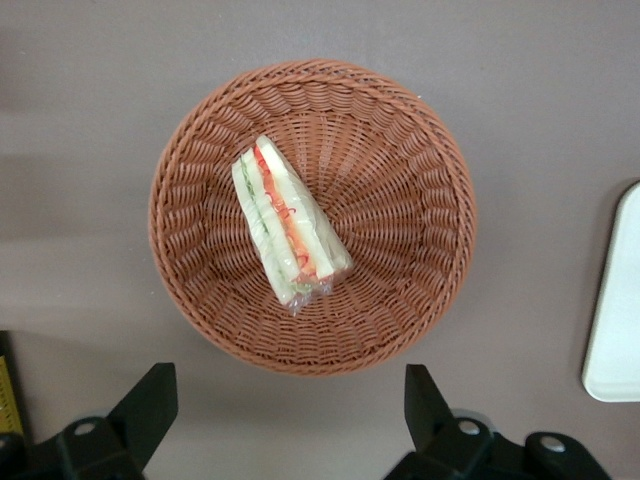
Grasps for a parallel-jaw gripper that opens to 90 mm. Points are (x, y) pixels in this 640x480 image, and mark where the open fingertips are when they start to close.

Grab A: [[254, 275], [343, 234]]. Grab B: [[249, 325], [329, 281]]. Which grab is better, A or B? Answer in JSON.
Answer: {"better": "A", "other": "finger_hits_object"}

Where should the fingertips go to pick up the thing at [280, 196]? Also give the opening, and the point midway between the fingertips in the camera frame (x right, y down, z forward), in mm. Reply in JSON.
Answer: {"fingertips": [[253, 259], [329, 220]], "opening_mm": 68, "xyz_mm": [-25, -4, 302]}

